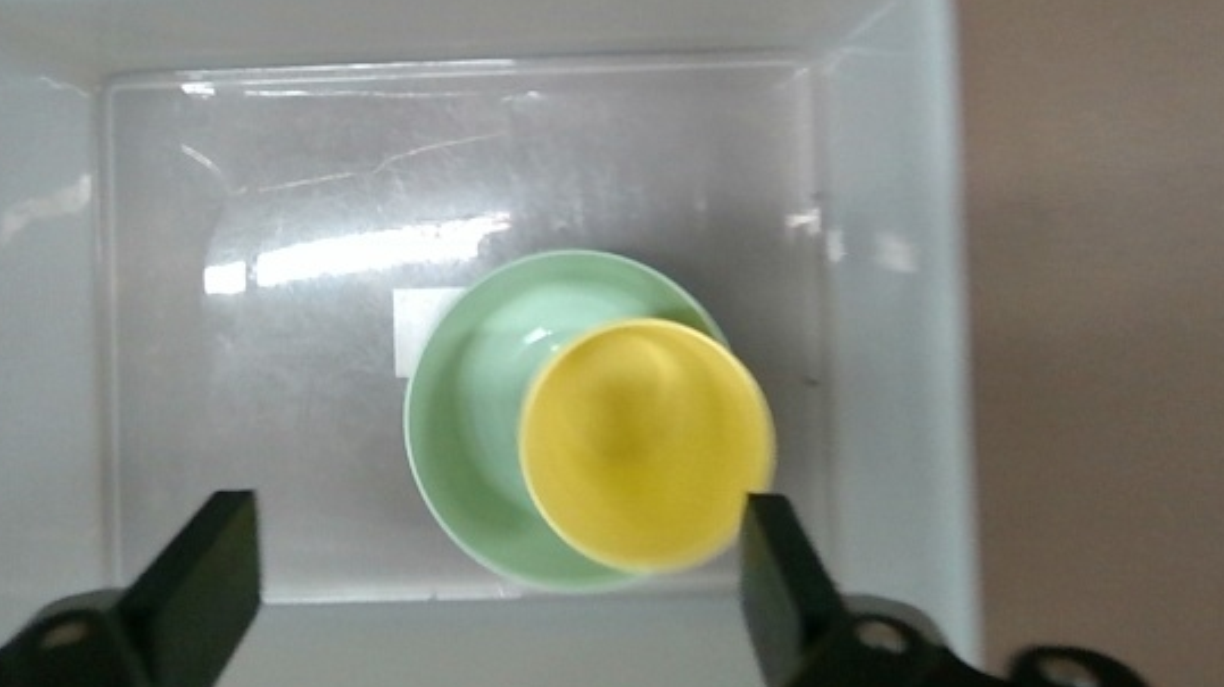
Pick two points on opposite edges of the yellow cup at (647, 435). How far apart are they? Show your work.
Real size ≈ 7.8 cm
Edges: (577, 547), (709, 339)
Size in pixels = √((709 − 577)² + (547 − 339)²) = 246 px
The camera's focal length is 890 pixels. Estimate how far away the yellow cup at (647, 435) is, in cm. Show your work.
Depth = focal length × real size ÷ size in pixels = 890 × 7.8 ÷ 246 = 28.2 cm
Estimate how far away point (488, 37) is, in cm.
33.0
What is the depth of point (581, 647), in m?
0.321
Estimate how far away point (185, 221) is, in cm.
35.6
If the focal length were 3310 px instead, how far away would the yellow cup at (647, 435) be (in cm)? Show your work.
Depth = focal length × real size ÷ size in pixels = 3310 × 7.8 ÷ 246 = 105.0 cm
